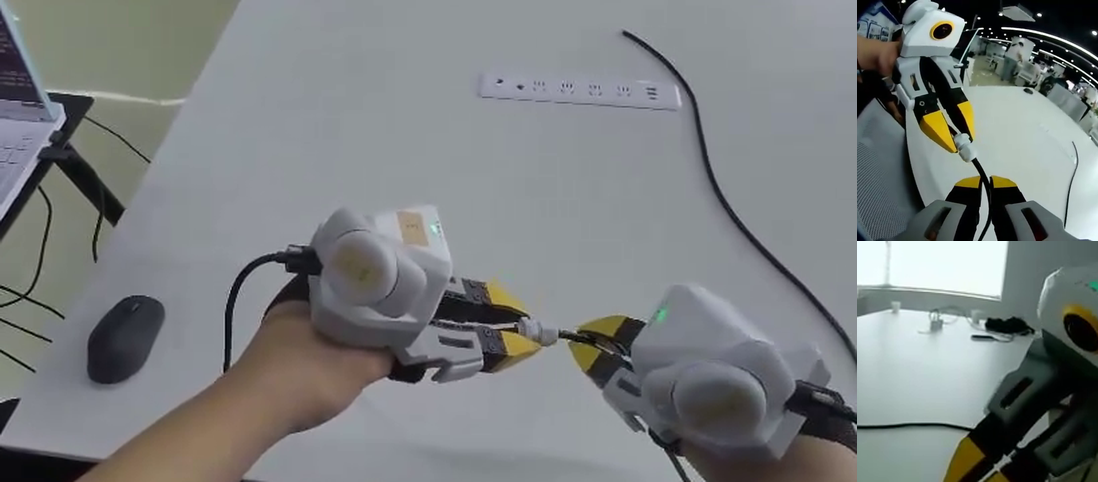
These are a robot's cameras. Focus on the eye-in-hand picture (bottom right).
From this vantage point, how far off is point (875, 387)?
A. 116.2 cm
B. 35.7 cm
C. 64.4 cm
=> C. 64.4 cm
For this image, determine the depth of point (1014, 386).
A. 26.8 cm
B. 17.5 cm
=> B. 17.5 cm
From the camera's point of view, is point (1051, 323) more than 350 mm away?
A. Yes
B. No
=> B. No
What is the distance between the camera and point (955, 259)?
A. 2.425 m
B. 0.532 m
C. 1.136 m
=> A. 2.425 m
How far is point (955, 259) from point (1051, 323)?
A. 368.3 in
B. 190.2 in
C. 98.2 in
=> C. 98.2 in
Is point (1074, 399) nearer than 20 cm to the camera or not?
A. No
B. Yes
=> B. Yes
